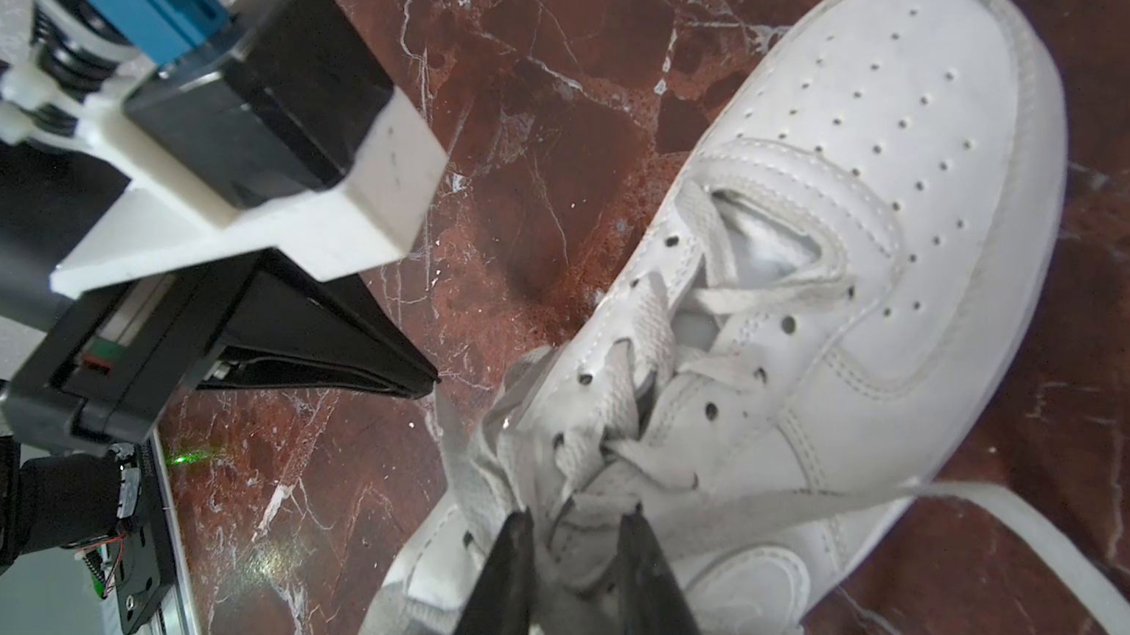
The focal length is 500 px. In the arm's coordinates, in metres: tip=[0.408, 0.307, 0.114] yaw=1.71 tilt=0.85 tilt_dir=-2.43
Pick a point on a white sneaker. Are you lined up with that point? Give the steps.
White sneaker: pixel (767, 390)
Spot straight below the gripper: (572, 531)
Gap right in the picture ~ 0.033 m
Gap up in the picture ~ 0.025 m
Picture right, in the arm's axes = (cos(yaw), sin(yaw)) = (cos(1.71), sin(1.71)) = (-0.139, 0.990)
Picture up, in the arm's axes = (-sin(yaw), cos(yaw)) = (-0.990, -0.139)
Move = gap right * picture right + gap up * picture up = 0.033 * (-0.139, 0.990) + 0.025 * (-0.990, -0.139) = (-0.029, 0.029) m
Target = tip + move = (0.408, 0.307) + (-0.029, 0.029) = (0.379, 0.336) m
Length of the move = sqrt((-0.029)**2 + 0.029**2) = 0.041 m
Lined up (within 0.02 m)? 0.041 >= 0.02, so no
